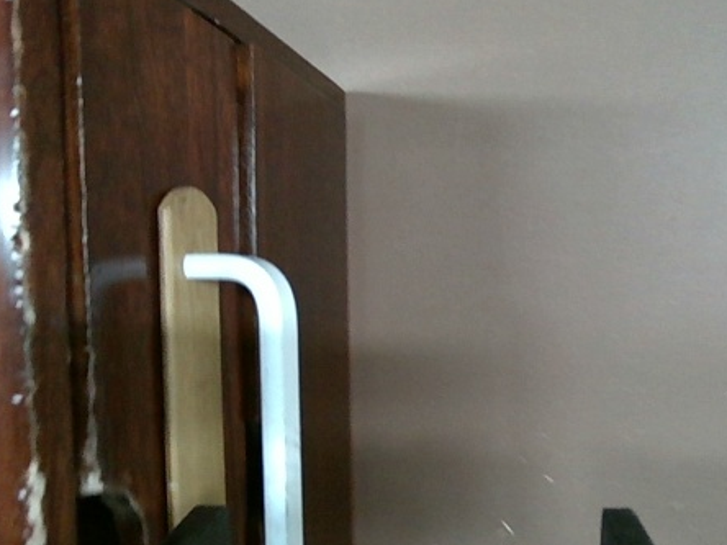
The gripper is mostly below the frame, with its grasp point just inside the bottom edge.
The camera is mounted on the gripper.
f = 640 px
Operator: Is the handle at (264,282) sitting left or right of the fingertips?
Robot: left
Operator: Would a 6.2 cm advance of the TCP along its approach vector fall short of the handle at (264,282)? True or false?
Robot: false
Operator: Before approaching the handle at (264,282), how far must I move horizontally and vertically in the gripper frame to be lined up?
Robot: left 4.5 cm and up 6.6 cm
